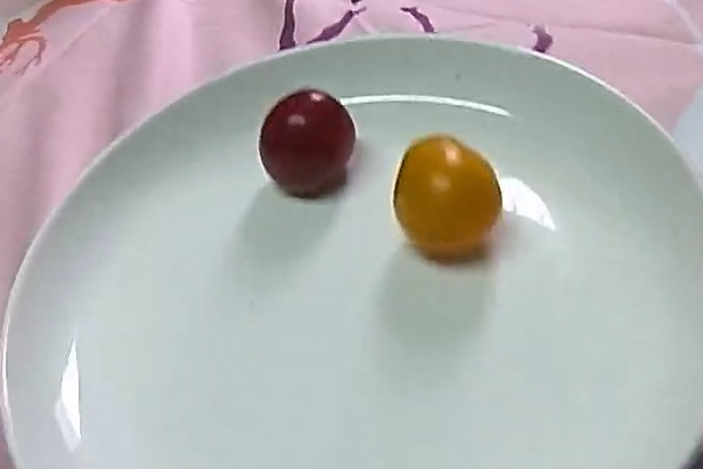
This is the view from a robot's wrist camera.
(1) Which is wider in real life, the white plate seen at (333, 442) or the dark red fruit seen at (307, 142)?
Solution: The white plate
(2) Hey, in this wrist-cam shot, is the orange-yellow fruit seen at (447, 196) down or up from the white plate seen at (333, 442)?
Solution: Up
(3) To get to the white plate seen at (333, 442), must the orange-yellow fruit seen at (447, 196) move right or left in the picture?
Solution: Left
